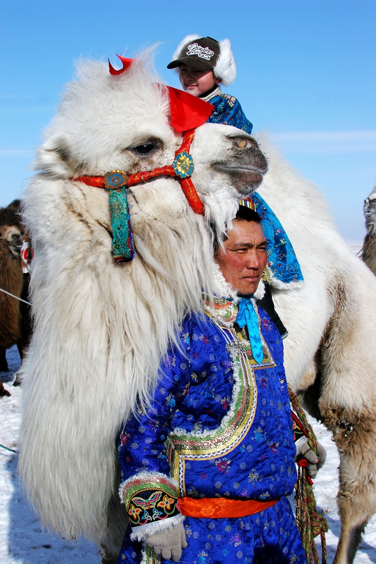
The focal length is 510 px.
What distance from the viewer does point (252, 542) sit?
1.52m

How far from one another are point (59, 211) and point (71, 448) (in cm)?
74

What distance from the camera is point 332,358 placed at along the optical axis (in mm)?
2748

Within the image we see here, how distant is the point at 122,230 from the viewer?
5.02ft

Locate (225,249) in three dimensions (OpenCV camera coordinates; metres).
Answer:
(0.12, -0.11, 1.70)

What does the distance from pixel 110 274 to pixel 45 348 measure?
32cm

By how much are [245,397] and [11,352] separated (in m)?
8.90

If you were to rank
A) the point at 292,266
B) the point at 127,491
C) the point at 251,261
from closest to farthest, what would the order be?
the point at 127,491 → the point at 251,261 → the point at 292,266

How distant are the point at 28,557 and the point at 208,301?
8.16ft

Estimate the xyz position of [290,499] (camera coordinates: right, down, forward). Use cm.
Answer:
(77, 165, 389)

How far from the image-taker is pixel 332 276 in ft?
8.68

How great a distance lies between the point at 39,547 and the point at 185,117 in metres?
2.97

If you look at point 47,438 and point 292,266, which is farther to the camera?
point 292,266

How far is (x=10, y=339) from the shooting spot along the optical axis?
23.9 ft

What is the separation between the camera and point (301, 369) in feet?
8.05

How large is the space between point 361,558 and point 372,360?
4.76 feet

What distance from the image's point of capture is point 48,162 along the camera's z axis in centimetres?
165

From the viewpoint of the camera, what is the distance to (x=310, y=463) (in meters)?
2.14

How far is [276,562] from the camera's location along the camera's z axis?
160 centimetres

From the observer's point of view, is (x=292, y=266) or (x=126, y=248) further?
(x=292, y=266)

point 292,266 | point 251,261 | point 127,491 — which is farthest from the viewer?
point 292,266

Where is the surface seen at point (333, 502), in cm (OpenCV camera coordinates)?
(110, 166, 388)

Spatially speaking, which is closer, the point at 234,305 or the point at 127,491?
the point at 127,491
